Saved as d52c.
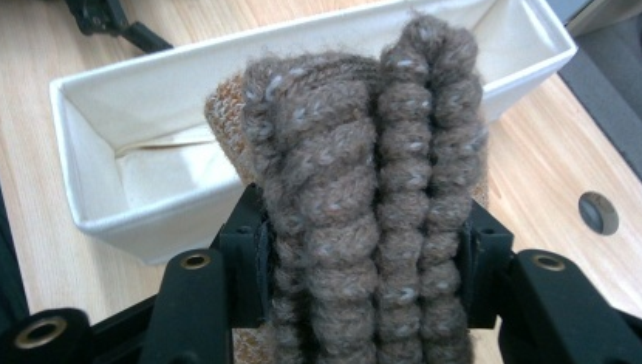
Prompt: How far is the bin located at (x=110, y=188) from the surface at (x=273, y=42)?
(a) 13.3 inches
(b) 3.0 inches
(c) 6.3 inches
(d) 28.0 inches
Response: c

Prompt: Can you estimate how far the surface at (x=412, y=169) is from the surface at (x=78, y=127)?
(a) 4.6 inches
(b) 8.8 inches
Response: b

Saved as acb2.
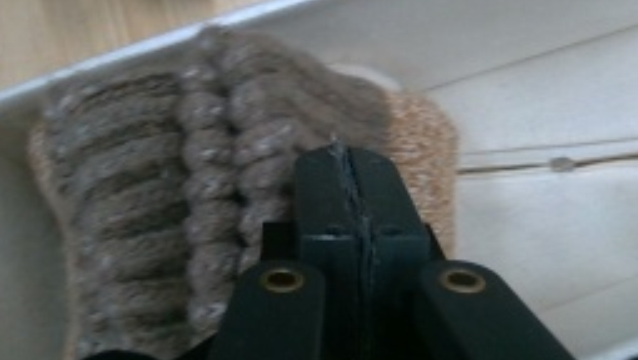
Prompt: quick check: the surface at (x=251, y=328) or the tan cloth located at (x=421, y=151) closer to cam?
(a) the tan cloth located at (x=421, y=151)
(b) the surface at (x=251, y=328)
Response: b

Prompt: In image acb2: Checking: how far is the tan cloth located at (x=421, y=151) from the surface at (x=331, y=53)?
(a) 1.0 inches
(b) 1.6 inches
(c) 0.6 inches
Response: b

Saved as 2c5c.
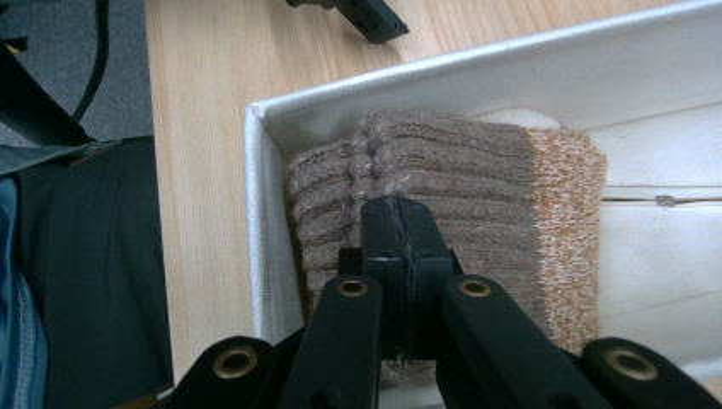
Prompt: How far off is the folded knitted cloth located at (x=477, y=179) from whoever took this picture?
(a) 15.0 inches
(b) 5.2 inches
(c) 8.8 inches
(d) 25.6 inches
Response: b

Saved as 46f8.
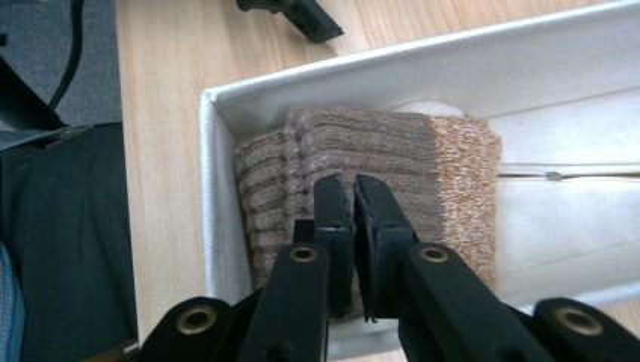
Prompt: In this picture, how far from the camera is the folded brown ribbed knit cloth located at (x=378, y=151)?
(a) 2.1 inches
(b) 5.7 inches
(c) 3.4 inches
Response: b

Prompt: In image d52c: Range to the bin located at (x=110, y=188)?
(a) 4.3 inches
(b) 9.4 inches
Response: b

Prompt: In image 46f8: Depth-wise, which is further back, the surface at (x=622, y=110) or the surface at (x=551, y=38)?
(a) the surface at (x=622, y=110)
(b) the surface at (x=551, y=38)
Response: a

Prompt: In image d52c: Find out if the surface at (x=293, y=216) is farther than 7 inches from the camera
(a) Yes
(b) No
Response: b

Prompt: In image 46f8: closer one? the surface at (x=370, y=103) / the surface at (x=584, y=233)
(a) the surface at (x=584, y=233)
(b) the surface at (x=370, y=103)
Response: b

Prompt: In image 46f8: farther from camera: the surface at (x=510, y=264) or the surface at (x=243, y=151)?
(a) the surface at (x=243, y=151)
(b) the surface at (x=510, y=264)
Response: b

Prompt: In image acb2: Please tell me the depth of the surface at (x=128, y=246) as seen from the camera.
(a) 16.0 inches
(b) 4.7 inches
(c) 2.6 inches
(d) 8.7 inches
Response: b

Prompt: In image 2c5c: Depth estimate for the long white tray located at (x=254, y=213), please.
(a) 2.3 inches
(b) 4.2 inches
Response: b

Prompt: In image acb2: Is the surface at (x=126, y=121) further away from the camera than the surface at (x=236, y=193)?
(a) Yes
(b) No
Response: a

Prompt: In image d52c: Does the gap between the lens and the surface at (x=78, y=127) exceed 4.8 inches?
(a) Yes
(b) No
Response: a

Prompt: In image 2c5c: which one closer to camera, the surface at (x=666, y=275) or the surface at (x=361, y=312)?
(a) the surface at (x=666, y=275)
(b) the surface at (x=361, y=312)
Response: b

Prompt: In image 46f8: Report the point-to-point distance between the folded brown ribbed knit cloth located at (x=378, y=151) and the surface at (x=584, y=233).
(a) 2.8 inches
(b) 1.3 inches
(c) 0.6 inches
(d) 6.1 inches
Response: d

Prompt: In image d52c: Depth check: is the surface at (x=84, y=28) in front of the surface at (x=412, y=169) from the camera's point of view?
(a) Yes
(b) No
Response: b

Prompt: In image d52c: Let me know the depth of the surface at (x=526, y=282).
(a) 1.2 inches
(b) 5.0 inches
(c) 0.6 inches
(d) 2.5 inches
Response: d

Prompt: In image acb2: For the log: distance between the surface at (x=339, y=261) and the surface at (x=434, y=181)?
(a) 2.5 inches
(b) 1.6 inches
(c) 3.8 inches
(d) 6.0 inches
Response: c

